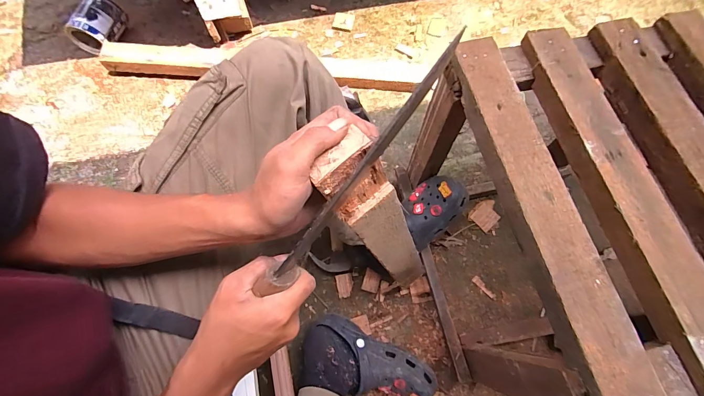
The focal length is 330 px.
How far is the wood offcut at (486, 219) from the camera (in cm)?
81.8
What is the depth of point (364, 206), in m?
0.408
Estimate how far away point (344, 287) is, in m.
0.742
